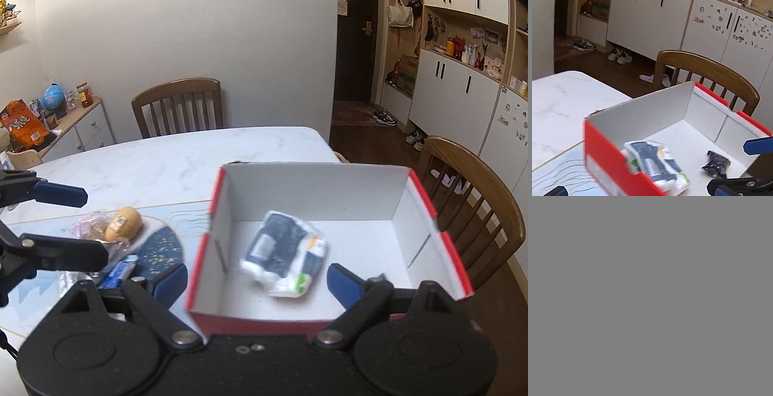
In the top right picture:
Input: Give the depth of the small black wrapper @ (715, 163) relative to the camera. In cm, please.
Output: Approximately 40.3 centimetres.
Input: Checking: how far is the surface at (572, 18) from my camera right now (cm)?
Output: Close to 292.3 centimetres.
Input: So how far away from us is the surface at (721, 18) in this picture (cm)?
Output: Roughly 182.9 centimetres from the viewpoint.
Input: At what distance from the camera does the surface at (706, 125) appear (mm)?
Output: 509 millimetres from the camera.
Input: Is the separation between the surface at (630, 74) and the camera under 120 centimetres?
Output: no
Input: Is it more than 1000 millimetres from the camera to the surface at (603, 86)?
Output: no
